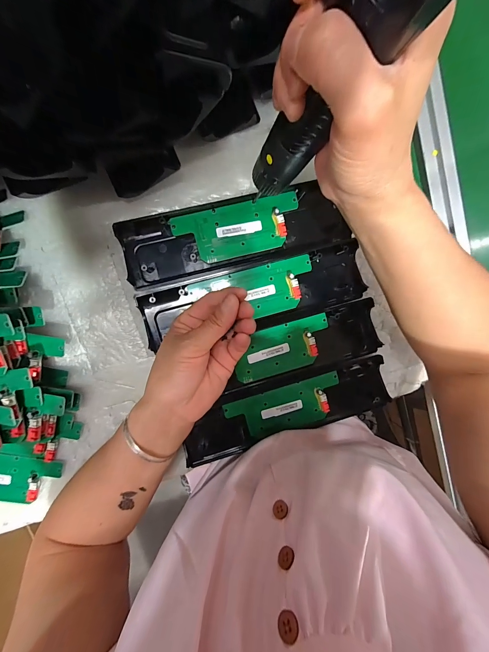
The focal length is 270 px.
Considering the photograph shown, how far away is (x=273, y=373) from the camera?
12.08 inches

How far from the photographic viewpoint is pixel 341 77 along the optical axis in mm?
105

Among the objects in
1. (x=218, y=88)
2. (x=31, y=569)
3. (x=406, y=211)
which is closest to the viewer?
(x=406, y=211)

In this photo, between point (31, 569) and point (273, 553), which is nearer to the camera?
point (273, 553)

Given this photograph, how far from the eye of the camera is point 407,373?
0.34 m

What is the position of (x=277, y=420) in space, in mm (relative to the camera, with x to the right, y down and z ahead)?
(39, 110, 311)

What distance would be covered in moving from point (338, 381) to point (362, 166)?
23.9 cm

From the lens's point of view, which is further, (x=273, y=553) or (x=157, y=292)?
(x=157, y=292)

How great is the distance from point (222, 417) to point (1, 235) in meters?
0.29

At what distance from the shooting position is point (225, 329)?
0.21 metres

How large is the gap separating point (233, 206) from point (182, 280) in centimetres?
9.6

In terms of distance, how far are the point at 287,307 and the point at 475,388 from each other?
0.18m

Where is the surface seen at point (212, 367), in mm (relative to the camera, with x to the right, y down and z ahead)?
(-29, 37, 238)

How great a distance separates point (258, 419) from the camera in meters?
0.31

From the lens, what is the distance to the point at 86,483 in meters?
0.25

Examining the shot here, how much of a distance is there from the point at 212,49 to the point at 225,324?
0.640 ft

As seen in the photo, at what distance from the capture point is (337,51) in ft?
0.33

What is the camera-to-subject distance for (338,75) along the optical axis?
0.345 ft

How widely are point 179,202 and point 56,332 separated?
0.19 m

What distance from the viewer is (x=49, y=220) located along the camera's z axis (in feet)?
0.90

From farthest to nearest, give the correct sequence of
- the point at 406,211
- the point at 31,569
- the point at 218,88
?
the point at 31,569
the point at 218,88
the point at 406,211

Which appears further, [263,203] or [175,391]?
[263,203]

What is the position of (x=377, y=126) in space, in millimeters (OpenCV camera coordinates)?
(58, -87, 116)
